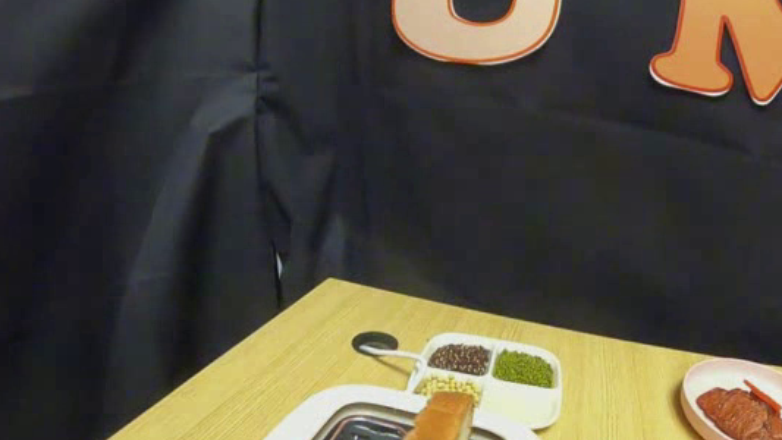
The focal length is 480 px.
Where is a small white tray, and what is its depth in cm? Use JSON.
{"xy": [525, 402], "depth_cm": 46.5}
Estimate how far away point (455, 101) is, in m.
0.72
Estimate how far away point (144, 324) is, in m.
0.70
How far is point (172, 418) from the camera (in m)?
0.38
